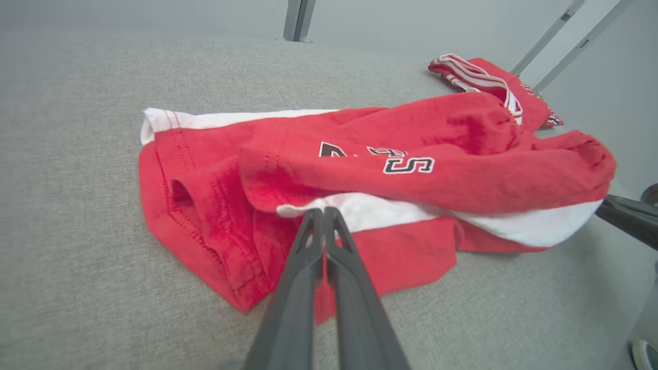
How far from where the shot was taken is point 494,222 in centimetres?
16.9

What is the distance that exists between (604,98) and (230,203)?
4.142ft

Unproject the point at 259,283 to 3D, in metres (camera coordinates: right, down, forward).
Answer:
(-0.035, 0.044, 0.127)

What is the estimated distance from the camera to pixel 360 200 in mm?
122

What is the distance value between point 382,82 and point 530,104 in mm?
230

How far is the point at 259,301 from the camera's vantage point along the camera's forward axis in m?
0.128

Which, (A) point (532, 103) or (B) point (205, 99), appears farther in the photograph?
(A) point (532, 103)

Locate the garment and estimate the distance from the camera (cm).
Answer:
(360, 169), 12.2 cm

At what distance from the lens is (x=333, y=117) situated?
211 mm

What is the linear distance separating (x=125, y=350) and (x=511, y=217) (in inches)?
9.08

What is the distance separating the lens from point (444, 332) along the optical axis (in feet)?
0.516

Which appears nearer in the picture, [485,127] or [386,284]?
[386,284]

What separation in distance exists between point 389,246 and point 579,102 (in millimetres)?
1229

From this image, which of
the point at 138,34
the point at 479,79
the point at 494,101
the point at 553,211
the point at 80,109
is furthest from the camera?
the point at 479,79

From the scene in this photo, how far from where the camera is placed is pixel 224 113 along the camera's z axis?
181 millimetres

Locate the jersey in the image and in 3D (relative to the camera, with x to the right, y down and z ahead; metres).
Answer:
(488, 82), at (0.213, -0.154, 0.332)

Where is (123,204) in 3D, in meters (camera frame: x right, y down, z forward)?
(-0.113, 0.004, 0.135)

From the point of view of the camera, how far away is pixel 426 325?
0.510 ft

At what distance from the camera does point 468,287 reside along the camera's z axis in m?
0.179
